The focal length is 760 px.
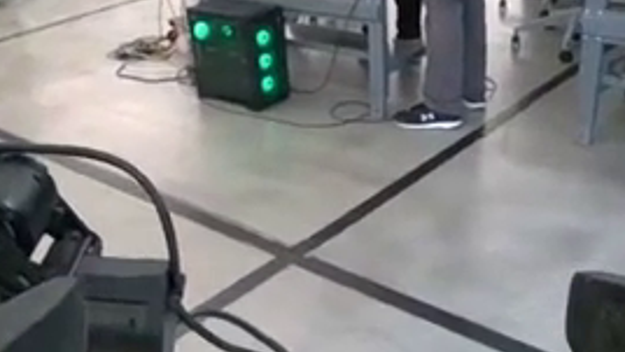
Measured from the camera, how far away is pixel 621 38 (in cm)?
293.9

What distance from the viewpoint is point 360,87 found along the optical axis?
4.017 metres

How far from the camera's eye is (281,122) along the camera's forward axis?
12.033 feet

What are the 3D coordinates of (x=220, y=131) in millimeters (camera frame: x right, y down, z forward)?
(-450, -213, 3622)

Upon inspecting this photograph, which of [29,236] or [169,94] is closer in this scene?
[29,236]

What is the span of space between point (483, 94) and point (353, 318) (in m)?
1.703

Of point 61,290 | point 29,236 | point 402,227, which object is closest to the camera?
point 61,290

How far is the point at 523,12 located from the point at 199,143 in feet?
8.308

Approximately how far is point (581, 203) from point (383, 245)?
76.4 centimetres

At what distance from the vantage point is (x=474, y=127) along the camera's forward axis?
137.18 inches

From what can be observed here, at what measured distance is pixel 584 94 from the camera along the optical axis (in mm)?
3169

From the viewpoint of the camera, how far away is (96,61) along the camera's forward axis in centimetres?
477.4

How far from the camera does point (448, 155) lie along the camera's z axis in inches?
126.97

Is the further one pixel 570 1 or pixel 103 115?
pixel 570 1

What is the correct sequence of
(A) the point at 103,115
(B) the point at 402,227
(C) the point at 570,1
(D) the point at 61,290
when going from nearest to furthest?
1. (D) the point at 61,290
2. (B) the point at 402,227
3. (A) the point at 103,115
4. (C) the point at 570,1

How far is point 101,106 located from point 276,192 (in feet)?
4.865

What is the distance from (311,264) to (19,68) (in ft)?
9.950

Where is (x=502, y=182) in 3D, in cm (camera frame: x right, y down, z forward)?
(72.7, 2.7, 297.9)

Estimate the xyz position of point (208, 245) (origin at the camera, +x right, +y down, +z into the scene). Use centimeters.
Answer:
(-37.4, 24.8, 267.3)

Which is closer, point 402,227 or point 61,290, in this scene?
point 61,290

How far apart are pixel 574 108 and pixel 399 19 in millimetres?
951

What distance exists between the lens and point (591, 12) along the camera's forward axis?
2.972m

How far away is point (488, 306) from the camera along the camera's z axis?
89.74 inches
